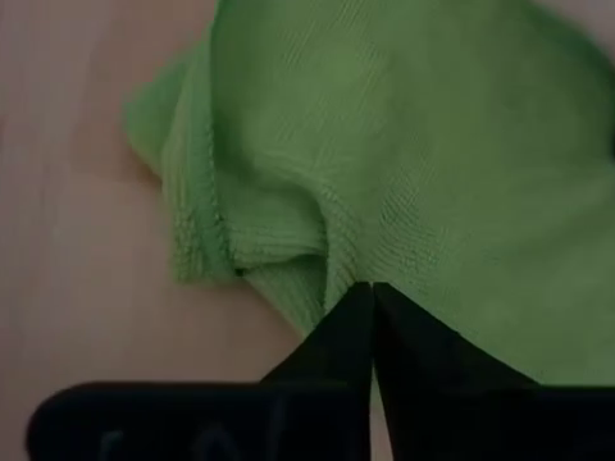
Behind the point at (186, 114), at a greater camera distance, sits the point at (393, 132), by 2.1 cm.
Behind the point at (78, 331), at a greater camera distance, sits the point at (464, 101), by 3.6 cm.
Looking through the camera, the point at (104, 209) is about 11.4 cm away.
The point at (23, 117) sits 11.4 cm from the camera.
